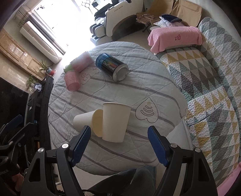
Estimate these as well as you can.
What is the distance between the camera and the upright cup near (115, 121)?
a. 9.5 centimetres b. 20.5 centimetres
b.
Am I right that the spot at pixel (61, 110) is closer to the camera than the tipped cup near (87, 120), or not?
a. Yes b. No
b.
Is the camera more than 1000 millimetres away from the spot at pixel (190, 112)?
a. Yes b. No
b.
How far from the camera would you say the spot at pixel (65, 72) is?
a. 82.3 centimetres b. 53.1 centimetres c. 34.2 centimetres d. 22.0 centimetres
c.
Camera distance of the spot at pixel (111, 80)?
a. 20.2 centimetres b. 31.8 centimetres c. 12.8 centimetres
b.
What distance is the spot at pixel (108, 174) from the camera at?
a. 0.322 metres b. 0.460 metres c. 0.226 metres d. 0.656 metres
c.
